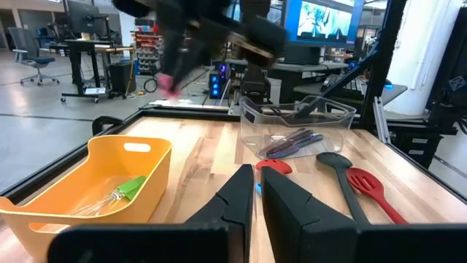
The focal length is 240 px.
1. what side of the orange tray at 125,157 is the gripper on, horizontally speaking, in this image?
right
2. which way must the slotted spatula at 363,181 travel sideways to end up centred in the photo?
left
3. Should the gripper move down or up in the image to line up with the slotted spatula at 363,181?
down
